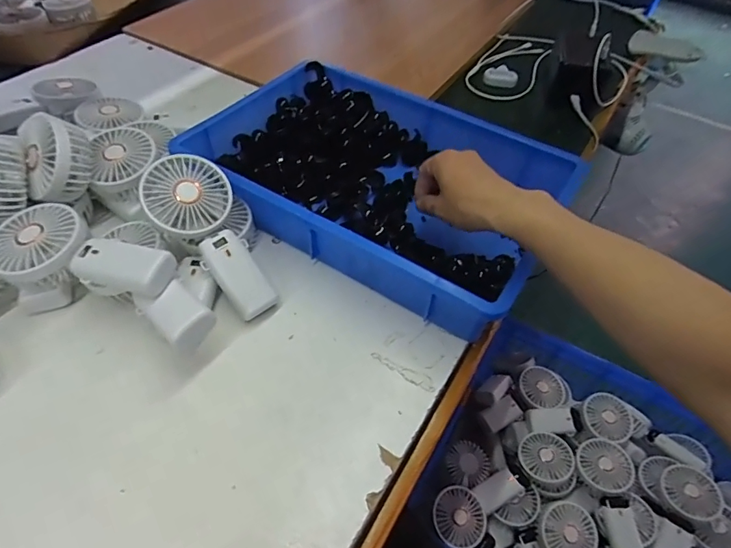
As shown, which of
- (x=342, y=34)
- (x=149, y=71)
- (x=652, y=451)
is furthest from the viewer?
(x=342, y=34)

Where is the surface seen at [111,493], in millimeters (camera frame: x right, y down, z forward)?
(-206, 179, 375)

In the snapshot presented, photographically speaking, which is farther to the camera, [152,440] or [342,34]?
[342,34]

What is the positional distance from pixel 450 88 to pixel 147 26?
704 millimetres

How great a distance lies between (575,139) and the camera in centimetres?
81.1

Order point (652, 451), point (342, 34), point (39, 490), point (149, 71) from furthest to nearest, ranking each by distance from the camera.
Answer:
point (342, 34) → point (652, 451) → point (149, 71) → point (39, 490)

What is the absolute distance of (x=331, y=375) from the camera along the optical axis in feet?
1.495

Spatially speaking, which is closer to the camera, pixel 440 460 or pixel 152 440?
pixel 152 440

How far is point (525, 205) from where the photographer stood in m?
0.409

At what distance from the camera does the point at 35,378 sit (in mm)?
439

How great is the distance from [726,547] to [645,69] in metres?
0.951

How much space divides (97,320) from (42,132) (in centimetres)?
20.8

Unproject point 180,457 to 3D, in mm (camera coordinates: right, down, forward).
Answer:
(-158, 157, 396)

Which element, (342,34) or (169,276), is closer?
(169,276)

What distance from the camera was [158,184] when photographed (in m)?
0.483

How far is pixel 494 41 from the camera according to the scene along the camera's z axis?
0.989m

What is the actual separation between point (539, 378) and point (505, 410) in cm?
10.8

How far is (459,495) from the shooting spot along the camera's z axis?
75.3 cm

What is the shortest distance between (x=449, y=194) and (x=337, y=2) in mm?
888

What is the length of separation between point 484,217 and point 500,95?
0.556m

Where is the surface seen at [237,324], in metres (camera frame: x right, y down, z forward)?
(-0.131, 0.052, 0.474)

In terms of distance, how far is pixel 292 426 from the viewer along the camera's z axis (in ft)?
1.384

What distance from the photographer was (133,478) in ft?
1.258
